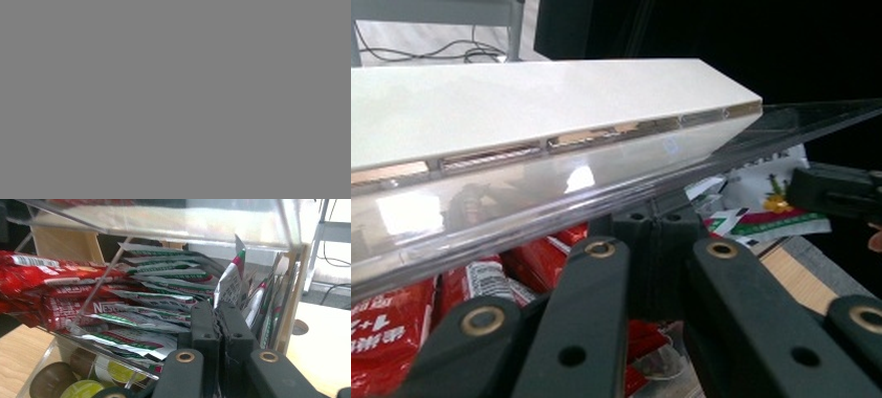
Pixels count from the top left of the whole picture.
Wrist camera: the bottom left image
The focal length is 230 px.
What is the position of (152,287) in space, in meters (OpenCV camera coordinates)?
(-0.018, -0.008, 0.181)

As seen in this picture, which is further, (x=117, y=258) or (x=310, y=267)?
(x=310, y=267)

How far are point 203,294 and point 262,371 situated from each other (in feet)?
0.370

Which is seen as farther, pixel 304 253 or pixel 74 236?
pixel 74 236

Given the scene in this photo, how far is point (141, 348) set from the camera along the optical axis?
142 millimetres

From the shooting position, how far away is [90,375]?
0.287 metres

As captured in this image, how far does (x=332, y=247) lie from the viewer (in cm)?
202.0

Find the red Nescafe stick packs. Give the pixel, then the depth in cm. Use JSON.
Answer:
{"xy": [39, 292], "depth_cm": 15.5}

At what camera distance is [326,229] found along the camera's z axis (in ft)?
5.119

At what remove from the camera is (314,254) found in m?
1.653

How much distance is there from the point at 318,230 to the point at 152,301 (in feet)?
6.036

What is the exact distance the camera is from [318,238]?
1.618 meters

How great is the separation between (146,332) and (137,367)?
3.0 cm

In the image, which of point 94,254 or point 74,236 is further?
point 94,254

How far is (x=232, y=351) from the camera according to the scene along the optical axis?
0.251ft

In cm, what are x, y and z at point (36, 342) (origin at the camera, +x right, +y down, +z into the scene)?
(-28.2, 8.9, 48.1)

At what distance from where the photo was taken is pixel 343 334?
37.6 centimetres

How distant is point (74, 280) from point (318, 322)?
42.5cm
